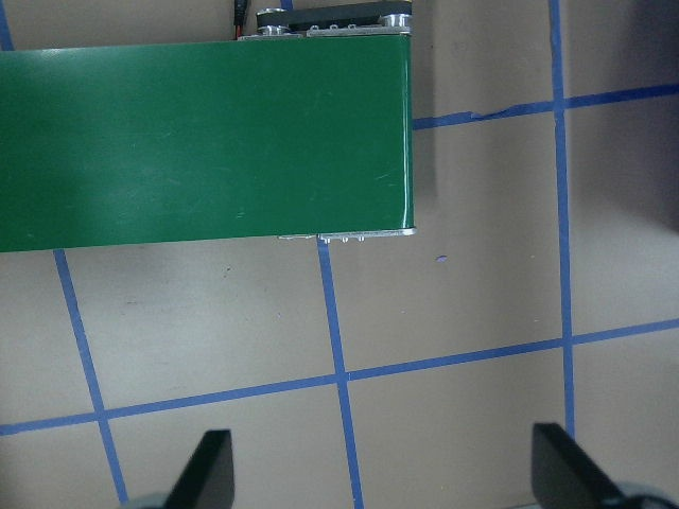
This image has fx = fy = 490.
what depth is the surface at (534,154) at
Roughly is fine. The camera sees the surface at (534,154) at a depth of 0.47 metres.
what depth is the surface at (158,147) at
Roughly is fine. The camera sees the surface at (158,147) at a depth of 0.38 metres.
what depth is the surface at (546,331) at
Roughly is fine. The camera sees the surface at (546,331) at a depth of 0.51 metres.
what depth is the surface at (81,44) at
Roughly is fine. The camera sees the surface at (81,44) at a depth of 0.42 metres.
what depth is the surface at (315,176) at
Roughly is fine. The camera sees the surface at (315,176) at a depth of 0.39 metres.
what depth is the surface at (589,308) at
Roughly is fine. The camera sees the surface at (589,308) at a depth of 0.51 metres.
